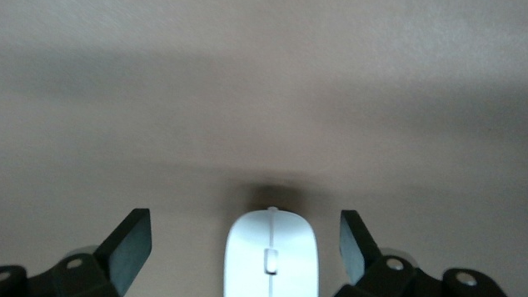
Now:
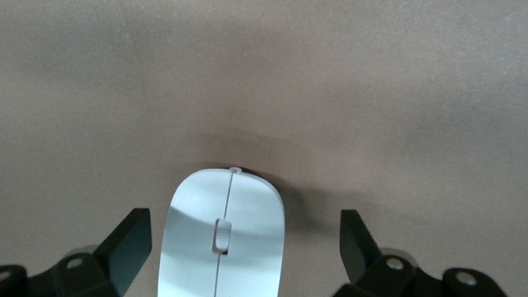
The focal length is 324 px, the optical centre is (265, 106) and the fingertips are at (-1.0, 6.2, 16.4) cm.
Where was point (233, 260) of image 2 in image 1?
[281, 279]
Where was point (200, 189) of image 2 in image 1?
[249, 228]
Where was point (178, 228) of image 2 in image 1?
[236, 259]
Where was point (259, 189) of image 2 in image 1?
[294, 222]
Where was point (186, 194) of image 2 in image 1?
[238, 233]
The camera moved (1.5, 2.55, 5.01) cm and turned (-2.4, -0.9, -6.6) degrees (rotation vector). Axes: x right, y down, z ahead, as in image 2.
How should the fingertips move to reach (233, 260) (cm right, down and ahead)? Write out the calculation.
In image 1: (281, 279)
Lens distortion: small
Corrected for the turn = (281, 279) rotated by (2.4, 0.9, 6.6) degrees = (267, 263)
Disparity in x = 267 - 233 = 34 px
Pixels from centre = 267 - 265 = 2 px
Depth = (focal length × move right - pixels from centre × move ahead) / disparity = (324 × 1.5 - 2 × 5.01) / 34 = (486 - 10.02) / 34 = 475.98 / 34 = 14.0 cm
Right of the camera = (x - centre x) × depth / focal length = (233 - 265) × 14.0 / 324 = -1.4 cm
Down from the camera = (y - centre y) × depth / focal length = (260 - 106) × 14.0 / 324 = 6.7 cm
Offset = (right, down, depth) - fingertips = (-1.4, 6.7, 14.0) - (-1.0, 6.2, 16.4) = (-0.4, 0.5, -2.4) cm
Between the fingers? yes
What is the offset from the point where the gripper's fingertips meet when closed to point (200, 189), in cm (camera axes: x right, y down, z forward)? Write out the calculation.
In image 1: (249, 228)
Lens distortion: small
Corrected for the turn = (249, 228) rotated by (2.4, 0.9, 6.6) degrees = (241, 210)
Disparity in x = 241 - 200 = 41 px
Pixels from centre = 241 - 265 = -24 px
Depth = (focal length × move right - pixels from centre × move ahead) / disparity = (324 × 1.5 - (-24) × 5.01) / 41 = (486 - (-120.24)) / 41 = 606.24 / 41 = 14.8 cm
Right of the camera = (x - centre x) × depth / focal length = (200 - 265) × 14.8 / 324 = -3.0 cm
Down from the camera = (y - centre y) × depth / focal length = (189 - 106) × 14.8 / 324 = 3.8 cm
Offset = (right, down, depth) - fingertips = (-3.0, 3.8, 14.8) - (-1.0, 6.2, 16.4) = (-2.0, -2.4, -1.6) cm
Between the fingers? no
